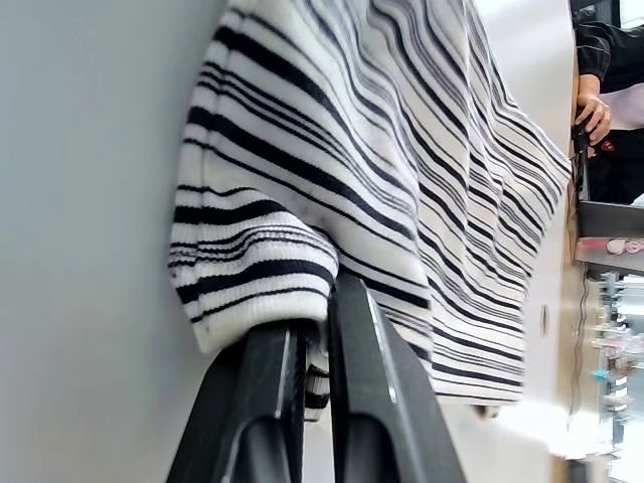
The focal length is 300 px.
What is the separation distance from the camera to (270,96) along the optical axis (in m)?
0.075

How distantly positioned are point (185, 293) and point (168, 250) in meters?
0.011

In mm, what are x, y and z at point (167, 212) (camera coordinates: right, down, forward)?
(-35, -11, 71)

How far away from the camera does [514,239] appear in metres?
0.218

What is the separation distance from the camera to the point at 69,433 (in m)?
0.066

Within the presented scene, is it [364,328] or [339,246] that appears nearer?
[364,328]

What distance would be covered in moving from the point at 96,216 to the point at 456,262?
0.507 ft

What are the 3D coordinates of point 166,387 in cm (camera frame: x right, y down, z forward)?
(-3.7, 3.0, 7.3)

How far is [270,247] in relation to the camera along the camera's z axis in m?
0.071

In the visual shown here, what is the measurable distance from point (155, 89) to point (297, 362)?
70 mm

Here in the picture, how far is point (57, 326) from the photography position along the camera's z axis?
0.064 m

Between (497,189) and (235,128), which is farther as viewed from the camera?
(497,189)

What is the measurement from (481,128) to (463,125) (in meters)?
0.047

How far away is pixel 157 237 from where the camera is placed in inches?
2.77

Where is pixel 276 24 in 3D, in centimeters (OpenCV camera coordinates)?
(-1.0, -5.6, 7.3)

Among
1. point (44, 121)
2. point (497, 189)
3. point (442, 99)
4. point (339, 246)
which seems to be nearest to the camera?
point (44, 121)

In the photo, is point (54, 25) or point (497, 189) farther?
point (497, 189)

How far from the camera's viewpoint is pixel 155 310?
2.78 inches

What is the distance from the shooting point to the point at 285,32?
0.241ft

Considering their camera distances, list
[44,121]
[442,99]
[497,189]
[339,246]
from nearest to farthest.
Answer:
[44,121]
[339,246]
[442,99]
[497,189]

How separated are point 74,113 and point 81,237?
26mm

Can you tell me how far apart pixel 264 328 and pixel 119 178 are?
0.046 meters

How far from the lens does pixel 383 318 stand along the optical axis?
0.065m
